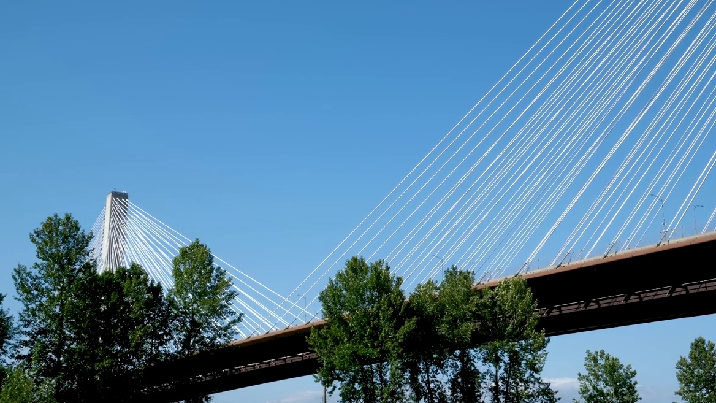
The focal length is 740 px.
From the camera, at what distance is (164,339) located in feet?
126

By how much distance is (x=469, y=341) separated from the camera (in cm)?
3728

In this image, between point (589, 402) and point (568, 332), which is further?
point (568, 332)

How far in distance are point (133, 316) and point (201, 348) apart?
157 inches

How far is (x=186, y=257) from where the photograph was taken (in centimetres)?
3994

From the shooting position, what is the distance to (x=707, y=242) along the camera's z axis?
35986 mm

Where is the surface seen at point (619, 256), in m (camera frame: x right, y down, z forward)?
(13.99, 2.95, 39.07)

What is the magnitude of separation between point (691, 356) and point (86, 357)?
3732 centimetres

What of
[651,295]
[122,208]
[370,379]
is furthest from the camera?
[122,208]

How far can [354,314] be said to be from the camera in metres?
37.4

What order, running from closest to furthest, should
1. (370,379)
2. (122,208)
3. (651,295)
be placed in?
1. (370,379)
2. (651,295)
3. (122,208)

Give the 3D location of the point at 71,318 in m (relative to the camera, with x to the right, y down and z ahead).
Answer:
(-14.49, 5.92, 37.41)

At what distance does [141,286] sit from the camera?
131ft

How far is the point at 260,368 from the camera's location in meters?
59.8

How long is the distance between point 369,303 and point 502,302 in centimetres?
683

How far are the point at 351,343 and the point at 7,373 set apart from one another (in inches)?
610

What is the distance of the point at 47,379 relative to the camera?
35.1m

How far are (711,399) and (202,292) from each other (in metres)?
32.3

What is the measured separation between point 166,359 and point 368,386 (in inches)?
421

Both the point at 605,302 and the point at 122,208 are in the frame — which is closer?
the point at 605,302

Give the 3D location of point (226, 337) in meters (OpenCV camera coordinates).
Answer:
(-6.89, 7.11, 38.64)

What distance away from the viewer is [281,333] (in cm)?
5325

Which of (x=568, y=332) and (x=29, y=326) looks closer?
(x=29, y=326)
